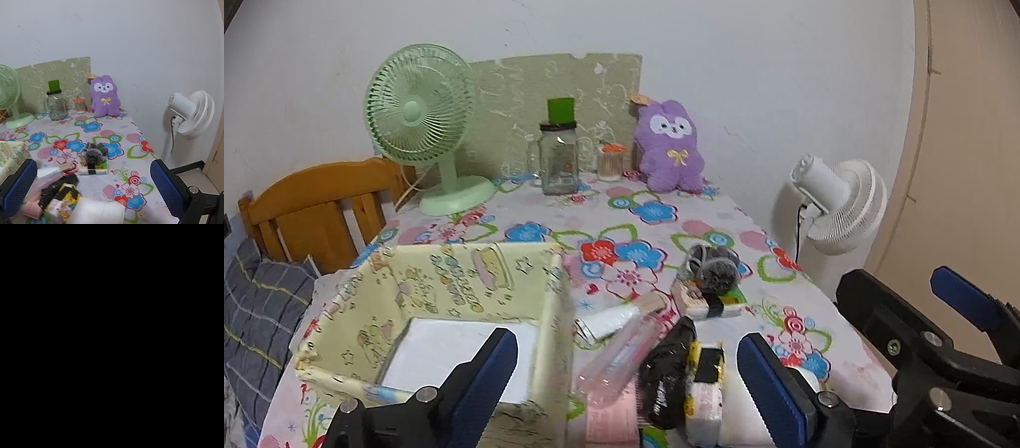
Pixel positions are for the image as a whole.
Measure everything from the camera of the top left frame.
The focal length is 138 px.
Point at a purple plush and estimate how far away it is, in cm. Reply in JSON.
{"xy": [105, 96], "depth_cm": 61.8}
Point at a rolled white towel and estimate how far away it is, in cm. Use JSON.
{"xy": [99, 218], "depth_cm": 18.4}
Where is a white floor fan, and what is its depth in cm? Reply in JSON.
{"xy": [190, 113], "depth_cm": 58.2}
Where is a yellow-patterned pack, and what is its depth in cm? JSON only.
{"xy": [63, 204], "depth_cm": 19.3}
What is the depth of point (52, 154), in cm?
39.6
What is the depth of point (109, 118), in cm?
60.4
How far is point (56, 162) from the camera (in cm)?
35.9
